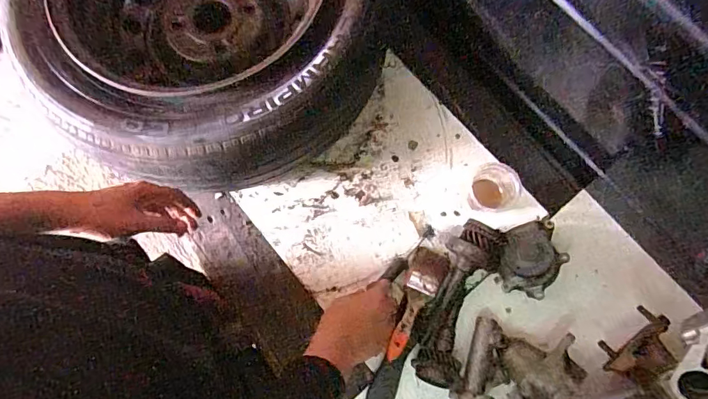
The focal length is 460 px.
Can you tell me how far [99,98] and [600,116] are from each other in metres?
0.696

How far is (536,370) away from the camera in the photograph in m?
0.604

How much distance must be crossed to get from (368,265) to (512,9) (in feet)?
1.369

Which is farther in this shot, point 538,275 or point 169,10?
point 169,10

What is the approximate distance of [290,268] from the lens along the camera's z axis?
27.09 inches

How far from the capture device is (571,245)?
699mm

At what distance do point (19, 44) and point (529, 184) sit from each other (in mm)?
771

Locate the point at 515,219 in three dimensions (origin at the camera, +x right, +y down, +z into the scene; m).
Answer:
(0.251, 0.030, 0.709)

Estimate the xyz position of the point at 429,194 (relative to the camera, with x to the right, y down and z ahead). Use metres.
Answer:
(0.119, -0.009, 0.723)

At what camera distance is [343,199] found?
716mm

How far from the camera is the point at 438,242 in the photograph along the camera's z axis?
0.696m

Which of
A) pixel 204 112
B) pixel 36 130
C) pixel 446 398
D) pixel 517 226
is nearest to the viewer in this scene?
pixel 204 112

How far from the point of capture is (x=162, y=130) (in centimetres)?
56.1

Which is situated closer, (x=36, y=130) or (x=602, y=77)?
(x=602, y=77)

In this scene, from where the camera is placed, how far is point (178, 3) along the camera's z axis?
719 millimetres

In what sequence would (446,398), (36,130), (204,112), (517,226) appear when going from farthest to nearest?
(36,130) → (517,226) → (446,398) → (204,112)

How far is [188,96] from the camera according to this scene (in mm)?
572

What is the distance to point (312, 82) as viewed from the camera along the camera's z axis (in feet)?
1.905

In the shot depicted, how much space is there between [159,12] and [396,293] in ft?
1.865

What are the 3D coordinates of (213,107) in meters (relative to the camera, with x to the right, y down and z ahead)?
(-0.179, -0.116, 0.577)

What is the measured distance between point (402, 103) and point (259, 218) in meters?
0.301

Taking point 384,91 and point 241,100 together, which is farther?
point 384,91

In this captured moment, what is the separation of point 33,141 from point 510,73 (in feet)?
5.280
